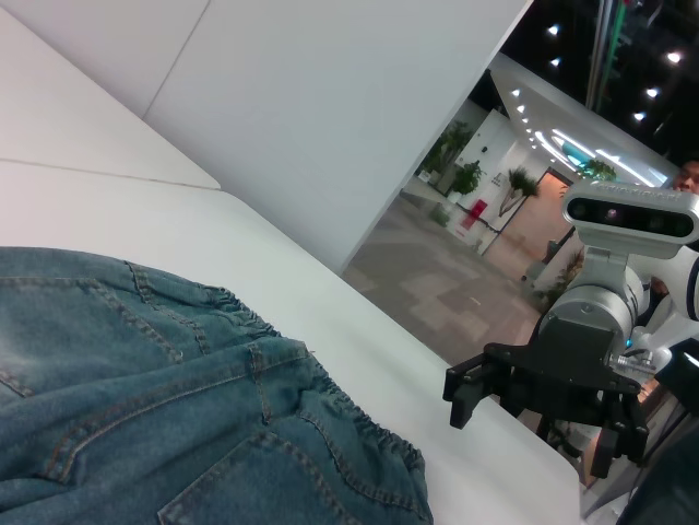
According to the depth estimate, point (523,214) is 5.41 m from the camera.
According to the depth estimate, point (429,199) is 5.56 m from the camera.
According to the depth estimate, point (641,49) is 4.46 m from the camera.
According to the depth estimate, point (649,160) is 5.21 m from the camera.
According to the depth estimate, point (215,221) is 0.78 m from the camera.
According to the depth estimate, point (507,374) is 0.47 m from the camera.
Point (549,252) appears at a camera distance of 5.39 m.
